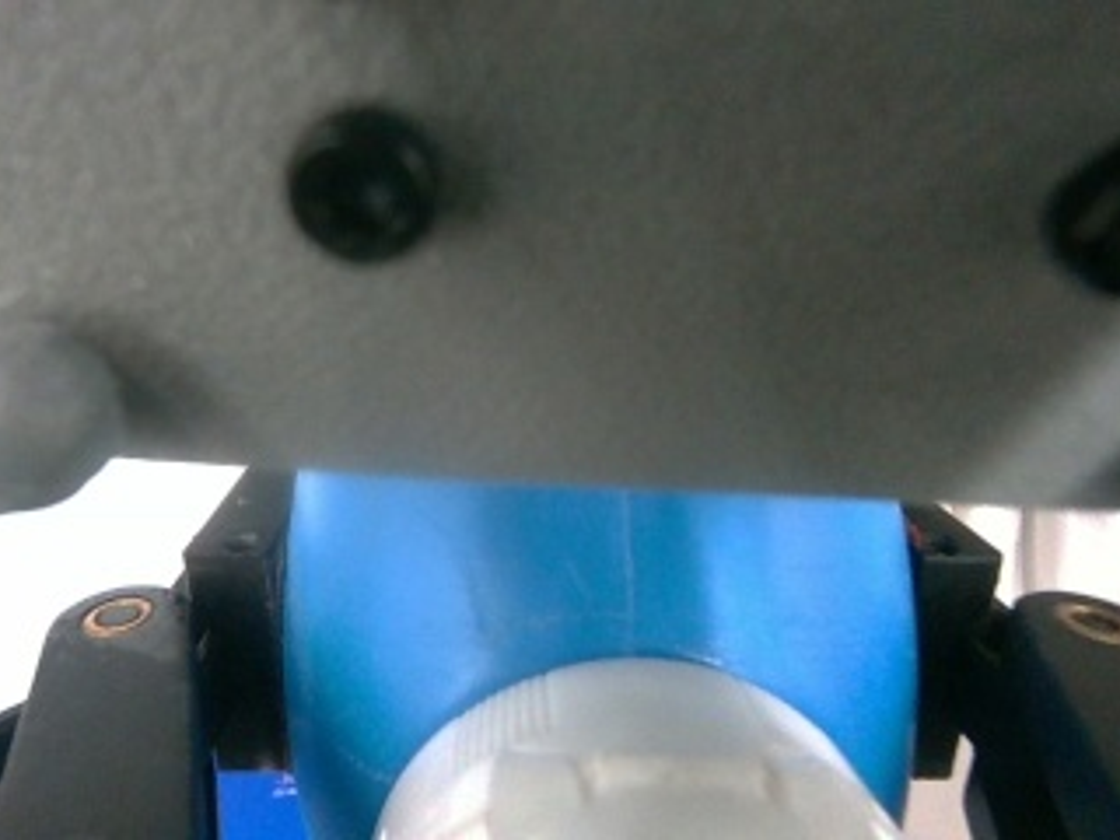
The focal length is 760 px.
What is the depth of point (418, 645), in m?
0.068
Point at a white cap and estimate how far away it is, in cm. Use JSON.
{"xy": [621, 747], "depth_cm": 5.5}
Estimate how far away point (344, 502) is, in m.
0.072
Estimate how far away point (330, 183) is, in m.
0.045
